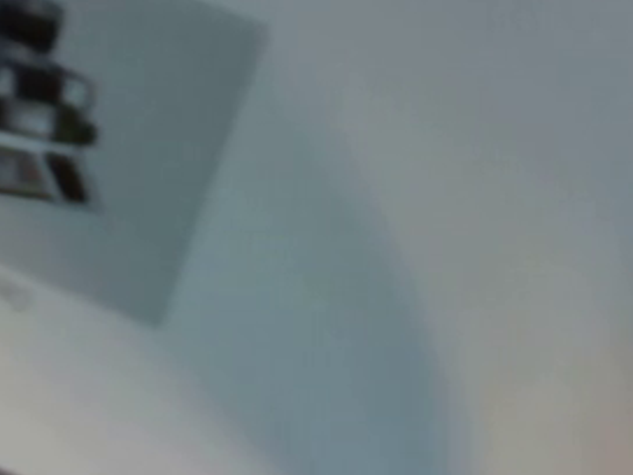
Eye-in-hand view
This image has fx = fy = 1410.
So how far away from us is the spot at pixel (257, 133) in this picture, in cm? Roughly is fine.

About 14 centimeters from the camera.

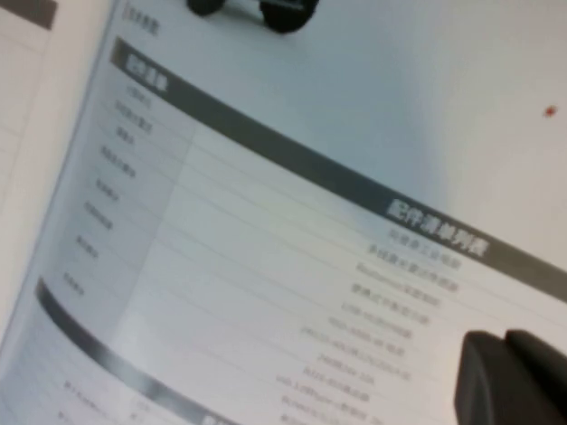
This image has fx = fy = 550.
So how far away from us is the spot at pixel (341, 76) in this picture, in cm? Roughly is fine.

About 13 centimeters from the camera.

